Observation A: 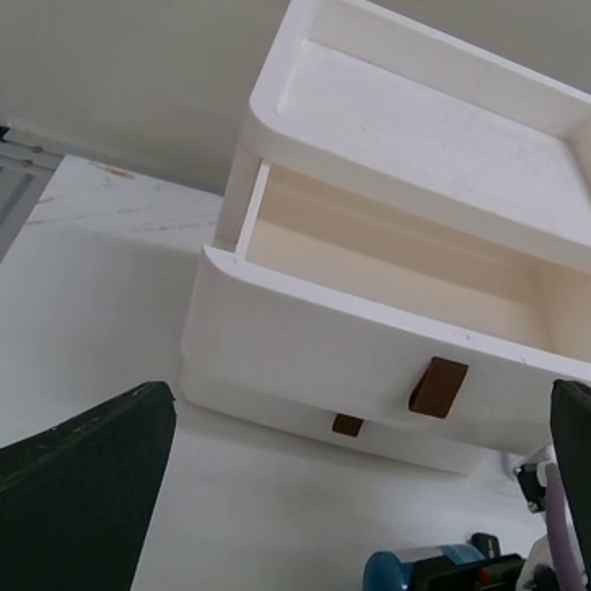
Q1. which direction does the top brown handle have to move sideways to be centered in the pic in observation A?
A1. left

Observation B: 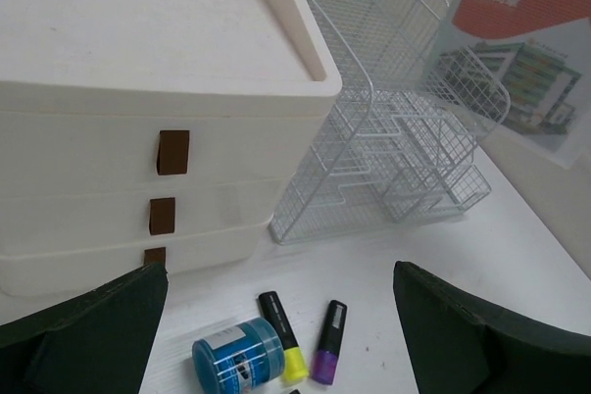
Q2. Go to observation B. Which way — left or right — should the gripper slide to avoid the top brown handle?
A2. right

